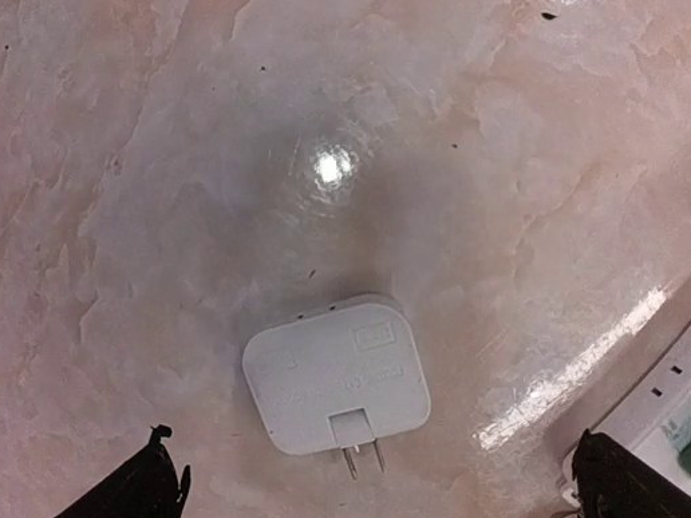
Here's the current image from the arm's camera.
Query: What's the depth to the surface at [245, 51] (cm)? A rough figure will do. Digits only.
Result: 17
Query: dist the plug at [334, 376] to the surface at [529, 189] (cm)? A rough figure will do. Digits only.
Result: 10
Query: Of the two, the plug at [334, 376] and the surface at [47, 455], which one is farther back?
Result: surface at [47, 455]
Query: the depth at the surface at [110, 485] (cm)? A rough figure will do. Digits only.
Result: 8
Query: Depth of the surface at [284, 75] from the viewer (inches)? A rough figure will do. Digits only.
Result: 7
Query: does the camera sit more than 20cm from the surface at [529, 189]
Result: no
